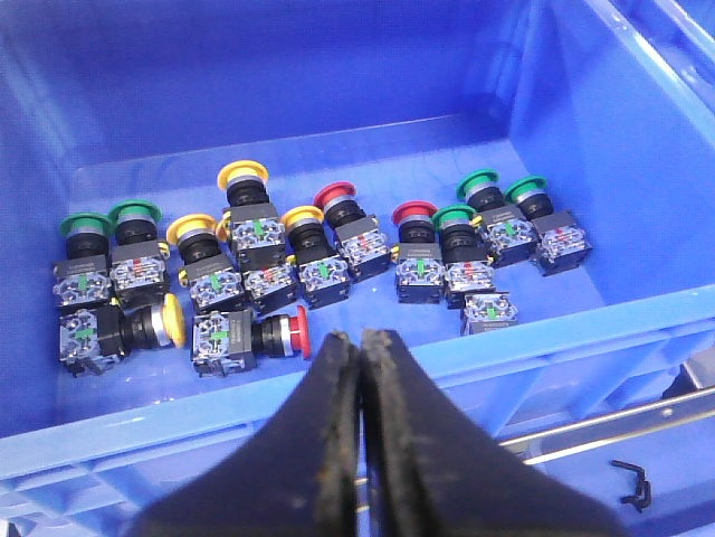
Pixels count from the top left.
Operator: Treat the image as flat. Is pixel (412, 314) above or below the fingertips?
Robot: Above.
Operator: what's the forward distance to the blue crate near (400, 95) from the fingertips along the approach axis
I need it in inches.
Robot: 16.7 inches.
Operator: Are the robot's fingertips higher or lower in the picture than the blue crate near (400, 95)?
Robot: Lower.
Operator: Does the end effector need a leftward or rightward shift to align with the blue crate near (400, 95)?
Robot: Right.
